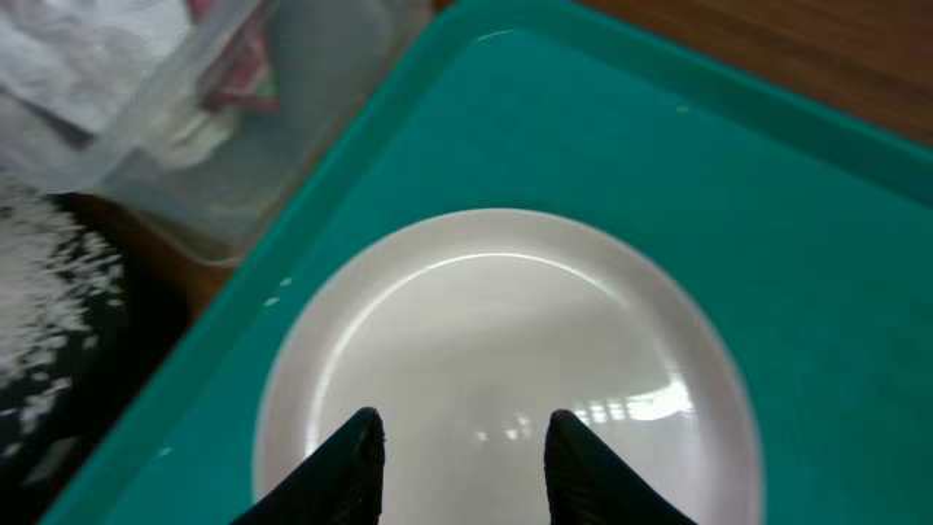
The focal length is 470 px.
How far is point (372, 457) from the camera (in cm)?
8.7
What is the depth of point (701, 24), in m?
0.237
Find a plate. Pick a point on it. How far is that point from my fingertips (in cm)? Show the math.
Where the fingertips would meet: pixel (461, 434), depth: about 9.5 cm
Plate: pixel (500, 318), depth: about 20.4 cm
Ahead = object depth - fingertip depth = 20.4 - 9.5 = 10.9 cm
Right of the fingertips: about 1.7 cm
Down from the fingertips: about -1.0 cm
Straight-line distance = sqrt(ahead^2 + right^2 + down^2) = sqrt(10.9^2 + 1.7^2 + (-1.0)^2) = 11.1 cm
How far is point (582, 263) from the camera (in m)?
0.204
